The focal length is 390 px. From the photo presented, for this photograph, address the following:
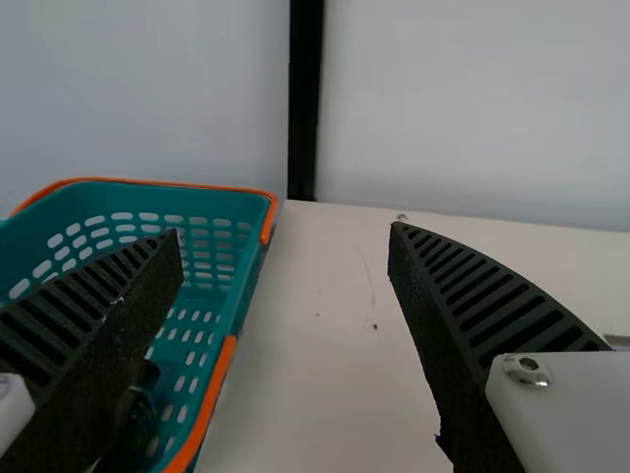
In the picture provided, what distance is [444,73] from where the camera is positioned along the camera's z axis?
48.8 centimetres

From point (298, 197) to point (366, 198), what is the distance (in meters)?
0.107

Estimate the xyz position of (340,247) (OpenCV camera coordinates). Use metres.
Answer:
(0.031, 0.022, 0.491)

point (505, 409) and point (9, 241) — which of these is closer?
point (505, 409)

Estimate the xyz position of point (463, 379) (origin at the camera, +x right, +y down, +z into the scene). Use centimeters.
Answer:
(3.0, 3.1, 7.8)

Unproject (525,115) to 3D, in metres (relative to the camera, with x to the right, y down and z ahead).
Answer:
(0.280, -0.153, 0.509)

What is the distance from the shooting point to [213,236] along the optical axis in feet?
1.756

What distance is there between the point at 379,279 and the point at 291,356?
0.143 m

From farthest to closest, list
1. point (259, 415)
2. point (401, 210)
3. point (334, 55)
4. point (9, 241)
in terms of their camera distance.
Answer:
point (401, 210)
point (334, 55)
point (9, 241)
point (259, 415)

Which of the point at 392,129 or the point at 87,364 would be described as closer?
the point at 87,364

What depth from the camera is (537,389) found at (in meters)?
0.064

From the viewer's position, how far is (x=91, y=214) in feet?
1.661

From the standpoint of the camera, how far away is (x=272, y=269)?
45.6cm

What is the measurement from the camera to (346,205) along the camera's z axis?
0.567 metres

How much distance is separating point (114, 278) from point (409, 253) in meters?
0.081

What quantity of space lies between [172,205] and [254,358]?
0.862 feet

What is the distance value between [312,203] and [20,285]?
364mm

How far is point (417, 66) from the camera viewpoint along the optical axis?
19.17 inches

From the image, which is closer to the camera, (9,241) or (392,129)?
(9,241)

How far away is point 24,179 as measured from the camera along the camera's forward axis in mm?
661

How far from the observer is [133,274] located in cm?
10.2

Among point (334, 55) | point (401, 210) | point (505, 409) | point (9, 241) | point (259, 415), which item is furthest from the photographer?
point (401, 210)
